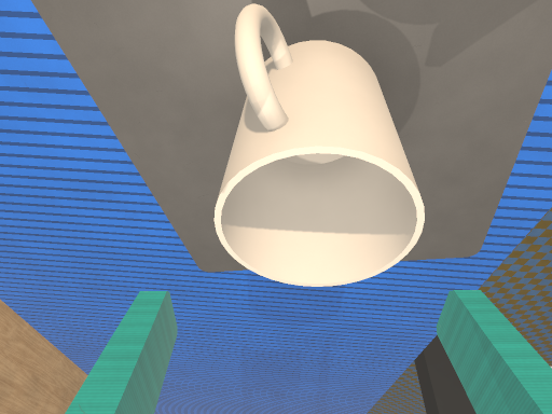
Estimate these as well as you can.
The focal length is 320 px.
To land the fingertips on pixel (109, 47), translate the gripper 0.112 m left, 0.058 m up and 0.159 m forward.
Ignoring sideways offset, the mug is ahead of the fingertips along the gripper's pointing direction by 0.134 m.
Of pixel (525, 153) and pixel (330, 245), the one closer to the gripper's fingertips is pixel (330, 245).
The lateral shift required before the jaws line up with the mug is 0.019 m right.
